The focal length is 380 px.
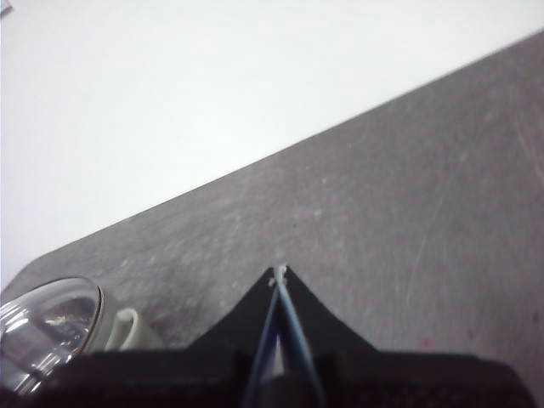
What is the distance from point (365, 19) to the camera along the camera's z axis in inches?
26.96

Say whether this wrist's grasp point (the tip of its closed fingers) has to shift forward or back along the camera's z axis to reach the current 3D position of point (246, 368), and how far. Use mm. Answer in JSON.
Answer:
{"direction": "back", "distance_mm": 64}

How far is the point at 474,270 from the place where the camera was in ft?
1.21

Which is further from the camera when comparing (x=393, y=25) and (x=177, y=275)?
(x=393, y=25)

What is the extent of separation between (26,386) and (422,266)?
0.47 metres

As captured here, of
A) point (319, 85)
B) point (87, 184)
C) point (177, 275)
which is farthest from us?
point (87, 184)

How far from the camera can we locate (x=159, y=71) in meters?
0.75

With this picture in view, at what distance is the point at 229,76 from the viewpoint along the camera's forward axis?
2.465 ft

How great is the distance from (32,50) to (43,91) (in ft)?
0.26

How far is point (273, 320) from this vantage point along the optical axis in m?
0.11

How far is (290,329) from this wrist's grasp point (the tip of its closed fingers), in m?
0.04

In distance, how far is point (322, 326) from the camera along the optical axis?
88 millimetres

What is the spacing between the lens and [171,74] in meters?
0.75

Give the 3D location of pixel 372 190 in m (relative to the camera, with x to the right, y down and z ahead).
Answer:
(0.135, -0.017, 0.549)

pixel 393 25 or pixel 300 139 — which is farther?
pixel 300 139

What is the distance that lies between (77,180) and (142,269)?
34.4cm

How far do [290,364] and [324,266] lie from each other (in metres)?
0.38

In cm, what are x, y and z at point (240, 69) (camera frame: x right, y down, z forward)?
(-7.3, -25.8, 74.2)

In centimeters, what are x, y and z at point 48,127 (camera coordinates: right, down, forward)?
(-49.2, -16.2, 82.5)

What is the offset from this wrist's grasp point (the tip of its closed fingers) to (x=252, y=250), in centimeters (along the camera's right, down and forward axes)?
(-4.0, 4.6, 44.3)

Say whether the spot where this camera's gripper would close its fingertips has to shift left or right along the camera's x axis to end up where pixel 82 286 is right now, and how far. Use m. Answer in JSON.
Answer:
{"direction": "left", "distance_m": 0.220}

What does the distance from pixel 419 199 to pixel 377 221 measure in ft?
0.19

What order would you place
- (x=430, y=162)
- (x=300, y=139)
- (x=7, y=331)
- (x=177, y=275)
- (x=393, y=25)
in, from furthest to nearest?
(x=300, y=139) → (x=393, y=25) → (x=177, y=275) → (x=430, y=162) → (x=7, y=331)

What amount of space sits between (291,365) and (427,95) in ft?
2.27

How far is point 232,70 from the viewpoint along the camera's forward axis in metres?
0.74

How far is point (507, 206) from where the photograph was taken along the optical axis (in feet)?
1.35

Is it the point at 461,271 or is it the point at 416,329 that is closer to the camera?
the point at 416,329
